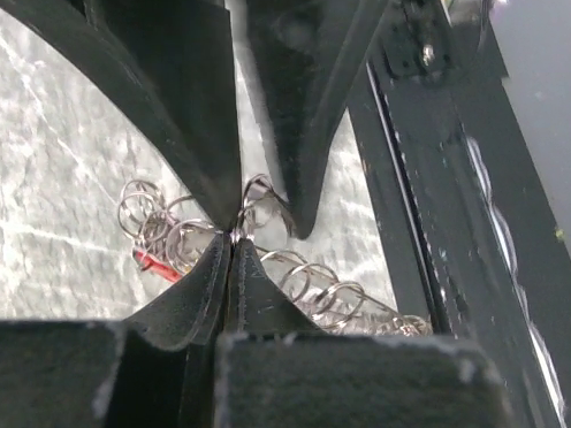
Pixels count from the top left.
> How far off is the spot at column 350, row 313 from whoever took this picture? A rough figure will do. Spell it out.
Three hundred seventy-nine millimetres
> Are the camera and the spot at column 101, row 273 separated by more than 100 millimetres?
Yes
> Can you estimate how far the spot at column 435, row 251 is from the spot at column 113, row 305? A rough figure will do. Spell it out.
Two hundred seventy-one millimetres
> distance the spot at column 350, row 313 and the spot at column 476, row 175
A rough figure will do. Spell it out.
One hundred sixty-six millimetres
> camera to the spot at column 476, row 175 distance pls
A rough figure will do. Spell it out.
Four hundred seven millimetres
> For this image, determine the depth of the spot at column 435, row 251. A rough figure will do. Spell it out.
Three hundred ninety-one millimetres
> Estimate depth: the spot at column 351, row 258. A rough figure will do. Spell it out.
Three hundred eighty-five millimetres
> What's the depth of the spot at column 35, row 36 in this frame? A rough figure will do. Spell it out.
Four hundred ten millimetres
